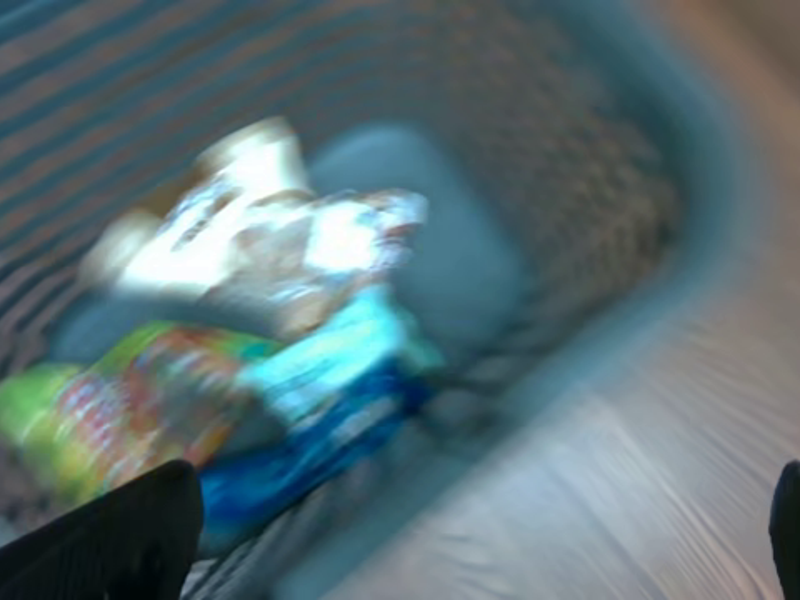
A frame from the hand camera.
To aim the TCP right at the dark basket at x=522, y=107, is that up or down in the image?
up

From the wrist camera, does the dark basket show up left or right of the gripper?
right

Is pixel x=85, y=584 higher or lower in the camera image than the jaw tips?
lower

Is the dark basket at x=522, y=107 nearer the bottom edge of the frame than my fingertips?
no

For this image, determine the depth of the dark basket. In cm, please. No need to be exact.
48 cm

